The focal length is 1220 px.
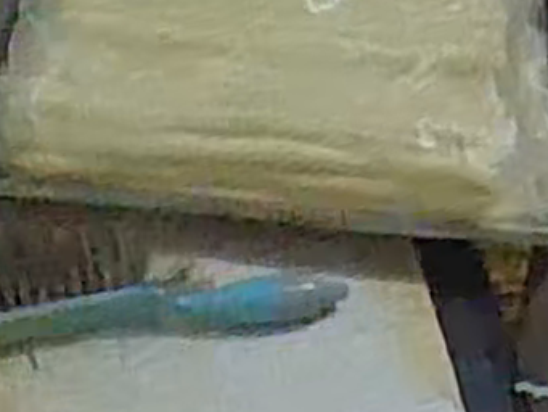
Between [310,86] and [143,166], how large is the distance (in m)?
0.136

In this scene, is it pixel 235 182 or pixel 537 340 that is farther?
pixel 537 340

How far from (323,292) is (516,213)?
5.74 inches

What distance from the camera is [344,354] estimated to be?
84.5cm

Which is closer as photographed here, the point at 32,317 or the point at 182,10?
the point at 32,317

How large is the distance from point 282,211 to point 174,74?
0.129m

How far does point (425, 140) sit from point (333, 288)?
0.123 metres

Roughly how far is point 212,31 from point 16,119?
164 mm

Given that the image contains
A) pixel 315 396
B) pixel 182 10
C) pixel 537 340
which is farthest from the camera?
pixel 537 340

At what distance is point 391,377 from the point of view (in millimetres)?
833

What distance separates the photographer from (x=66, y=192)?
2.865 feet

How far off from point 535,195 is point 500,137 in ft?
0.160

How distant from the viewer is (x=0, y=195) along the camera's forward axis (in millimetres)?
875

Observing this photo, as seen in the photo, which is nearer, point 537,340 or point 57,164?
point 57,164

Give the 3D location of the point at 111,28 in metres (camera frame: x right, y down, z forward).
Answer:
(-0.124, -0.136, 0.922)

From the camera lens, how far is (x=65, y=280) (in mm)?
851

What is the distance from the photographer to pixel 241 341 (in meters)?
0.849

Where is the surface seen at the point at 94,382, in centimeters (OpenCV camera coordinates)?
(-12.1, 11.8, 82.5)

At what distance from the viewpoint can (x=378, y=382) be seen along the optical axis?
831mm

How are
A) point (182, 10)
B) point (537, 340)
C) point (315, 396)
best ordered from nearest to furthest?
point (315, 396)
point (182, 10)
point (537, 340)

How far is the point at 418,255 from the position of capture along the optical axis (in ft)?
2.888

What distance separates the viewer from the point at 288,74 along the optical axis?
901 millimetres

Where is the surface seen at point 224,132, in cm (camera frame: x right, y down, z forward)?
(-3.6, -5.3, 88.0)
